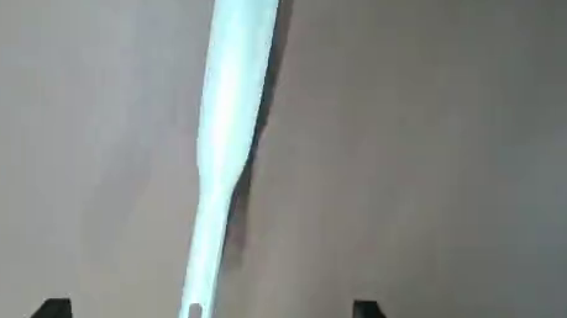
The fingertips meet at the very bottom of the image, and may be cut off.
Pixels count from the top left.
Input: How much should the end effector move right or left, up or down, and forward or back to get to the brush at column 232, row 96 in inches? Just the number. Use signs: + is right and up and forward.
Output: (0.0, 2.6, 6.7)
